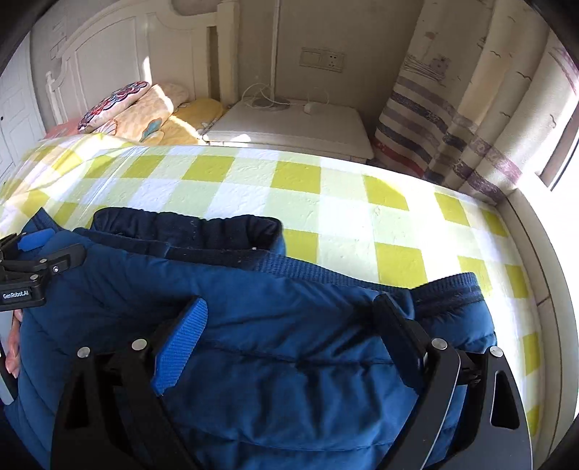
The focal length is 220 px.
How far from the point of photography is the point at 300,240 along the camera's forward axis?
20.8 cm

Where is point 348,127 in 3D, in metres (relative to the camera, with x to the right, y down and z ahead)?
(0.201, -0.394, 0.694)

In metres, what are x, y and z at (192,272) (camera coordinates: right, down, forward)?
(-0.057, 0.019, 0.121)

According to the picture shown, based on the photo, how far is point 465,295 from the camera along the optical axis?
4.76 inches

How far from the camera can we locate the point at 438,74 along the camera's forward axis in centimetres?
39.9

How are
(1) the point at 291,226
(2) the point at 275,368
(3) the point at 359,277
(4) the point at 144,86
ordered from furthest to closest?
(4) the point at 144,86 → (1) the point at 291,226 → (3) the point at 359,277 → (2) the point at 275,368

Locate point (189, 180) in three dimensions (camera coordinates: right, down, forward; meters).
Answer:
(-0.126, -0.073, 0.249)

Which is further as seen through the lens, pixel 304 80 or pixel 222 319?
pixel 304 80

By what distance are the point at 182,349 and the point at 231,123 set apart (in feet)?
2.41

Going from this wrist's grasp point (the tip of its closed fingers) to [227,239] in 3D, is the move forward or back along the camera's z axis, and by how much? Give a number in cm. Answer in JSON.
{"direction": "forward", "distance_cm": 4.7}

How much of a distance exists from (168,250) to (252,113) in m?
0.73

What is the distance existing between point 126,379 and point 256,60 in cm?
102.4

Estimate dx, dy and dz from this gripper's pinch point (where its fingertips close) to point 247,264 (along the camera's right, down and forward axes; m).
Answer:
(-0.028, -0.021, 0.005)

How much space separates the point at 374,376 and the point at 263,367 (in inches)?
2.78

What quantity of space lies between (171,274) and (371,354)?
13.1cm

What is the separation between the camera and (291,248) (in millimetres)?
202

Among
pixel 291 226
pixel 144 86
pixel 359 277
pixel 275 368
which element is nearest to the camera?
pixel 275 368

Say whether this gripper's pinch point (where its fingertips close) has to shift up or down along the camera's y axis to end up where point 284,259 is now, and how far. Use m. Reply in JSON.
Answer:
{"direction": "up", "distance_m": 0.024}

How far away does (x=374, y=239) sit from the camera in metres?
0.22

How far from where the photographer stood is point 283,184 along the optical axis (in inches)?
9.99

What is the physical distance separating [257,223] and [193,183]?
0.12m

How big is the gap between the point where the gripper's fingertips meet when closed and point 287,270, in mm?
20

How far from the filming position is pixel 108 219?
0.17 m

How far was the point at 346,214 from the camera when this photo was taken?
0.23 m

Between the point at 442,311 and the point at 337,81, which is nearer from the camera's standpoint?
the point at 442,311

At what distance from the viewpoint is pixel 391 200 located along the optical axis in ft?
0.84

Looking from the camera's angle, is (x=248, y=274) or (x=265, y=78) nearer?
(x=248, y=274)
